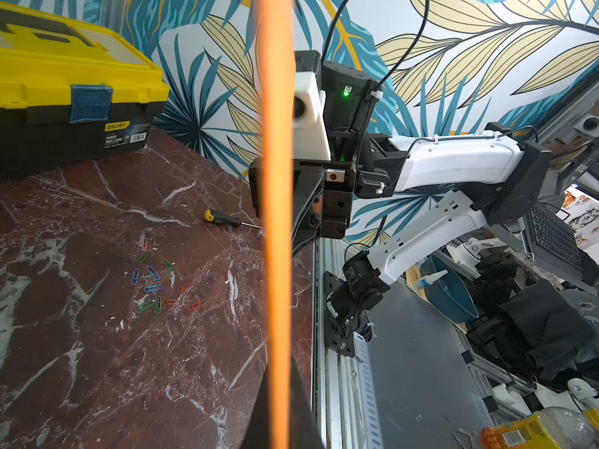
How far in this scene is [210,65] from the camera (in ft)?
2.07

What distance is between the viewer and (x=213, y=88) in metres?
0.66

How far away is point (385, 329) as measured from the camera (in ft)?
2.17

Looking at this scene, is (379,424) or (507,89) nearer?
(379,424)

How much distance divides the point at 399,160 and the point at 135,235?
434 millimetres

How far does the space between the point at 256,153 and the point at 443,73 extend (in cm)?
50.1

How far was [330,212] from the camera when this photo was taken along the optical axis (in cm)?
25.6

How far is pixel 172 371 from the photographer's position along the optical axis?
324 mm

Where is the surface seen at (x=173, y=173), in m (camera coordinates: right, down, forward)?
(-0.307, -0.117, 0.589)

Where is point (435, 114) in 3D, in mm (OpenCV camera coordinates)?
(342, -262, 669)

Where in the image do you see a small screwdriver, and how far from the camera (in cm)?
(225, 221), 56.2 cm

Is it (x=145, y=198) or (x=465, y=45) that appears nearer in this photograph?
(x=145, y=198)

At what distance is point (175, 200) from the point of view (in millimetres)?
533

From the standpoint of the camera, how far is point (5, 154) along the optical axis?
0.32m

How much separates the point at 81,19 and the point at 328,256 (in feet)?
2.62

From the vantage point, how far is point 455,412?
597mm

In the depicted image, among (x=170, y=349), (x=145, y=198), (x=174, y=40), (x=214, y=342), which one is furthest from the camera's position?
(x=174, y=40)

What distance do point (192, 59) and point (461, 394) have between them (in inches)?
40.98
